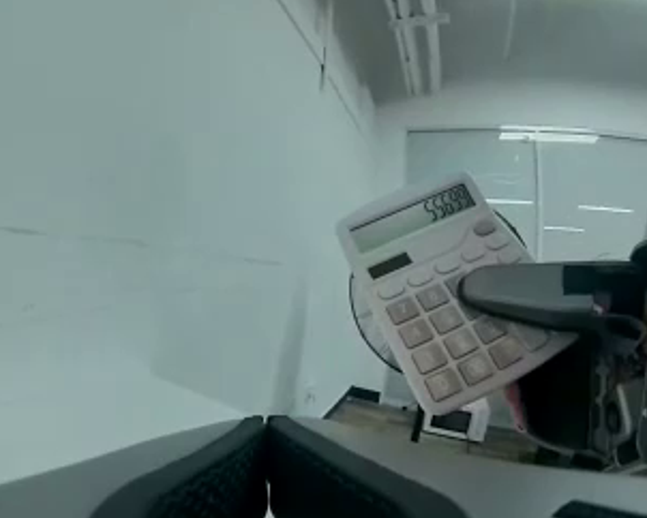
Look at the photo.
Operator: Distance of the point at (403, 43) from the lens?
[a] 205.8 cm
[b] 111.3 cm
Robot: [a]
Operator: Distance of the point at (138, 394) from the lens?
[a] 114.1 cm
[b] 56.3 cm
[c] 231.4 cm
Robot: [b]
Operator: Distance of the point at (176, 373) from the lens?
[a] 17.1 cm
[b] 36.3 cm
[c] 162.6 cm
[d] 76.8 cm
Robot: [d]
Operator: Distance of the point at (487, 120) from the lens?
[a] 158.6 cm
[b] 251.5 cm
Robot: [b]
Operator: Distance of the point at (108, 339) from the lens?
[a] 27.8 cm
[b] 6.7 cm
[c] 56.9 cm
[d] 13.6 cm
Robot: [c]
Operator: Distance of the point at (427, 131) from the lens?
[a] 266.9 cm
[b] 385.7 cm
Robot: [a]
